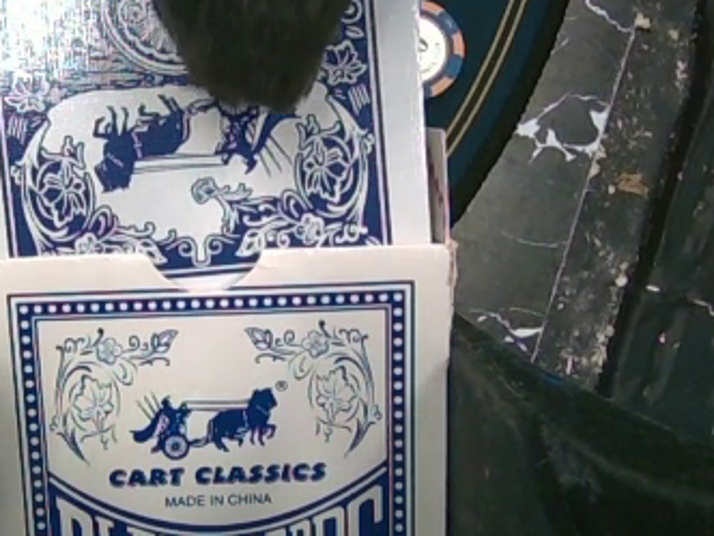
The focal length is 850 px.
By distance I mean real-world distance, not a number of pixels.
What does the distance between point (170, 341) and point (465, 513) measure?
0.084m

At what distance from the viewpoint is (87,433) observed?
82 millimetres

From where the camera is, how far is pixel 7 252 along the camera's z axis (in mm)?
108

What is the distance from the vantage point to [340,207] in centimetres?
11.4

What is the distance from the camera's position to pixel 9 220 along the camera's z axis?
10.8 centimetres

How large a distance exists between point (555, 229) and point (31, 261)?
0.283 m

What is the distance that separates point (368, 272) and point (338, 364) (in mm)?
13

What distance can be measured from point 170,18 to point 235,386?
0.167ft

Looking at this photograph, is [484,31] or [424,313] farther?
[484,31]

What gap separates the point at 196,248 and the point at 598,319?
291 mm

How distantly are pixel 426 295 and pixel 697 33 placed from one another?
0.307 m

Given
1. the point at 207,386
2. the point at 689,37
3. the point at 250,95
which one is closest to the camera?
the point at 250,95

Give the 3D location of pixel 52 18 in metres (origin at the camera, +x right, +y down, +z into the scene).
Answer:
(-0.040, -0.033, 0.106)

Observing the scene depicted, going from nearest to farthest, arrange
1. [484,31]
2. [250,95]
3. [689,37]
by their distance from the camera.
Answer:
[250,95] → [484,31] → [689,37]

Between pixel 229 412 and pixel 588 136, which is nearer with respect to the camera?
pixel 229 412

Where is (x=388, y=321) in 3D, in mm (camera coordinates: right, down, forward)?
(4, 7, 116)

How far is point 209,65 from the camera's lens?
8.9 cm

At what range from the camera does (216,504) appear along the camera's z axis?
117mm

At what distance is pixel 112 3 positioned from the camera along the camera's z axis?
10.7cm

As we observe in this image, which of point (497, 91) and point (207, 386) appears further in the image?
point (497, 91)

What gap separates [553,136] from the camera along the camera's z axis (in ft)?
1.182

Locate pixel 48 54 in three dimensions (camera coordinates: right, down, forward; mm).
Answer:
(-41, -28, 106)

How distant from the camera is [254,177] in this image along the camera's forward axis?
0.368 ft
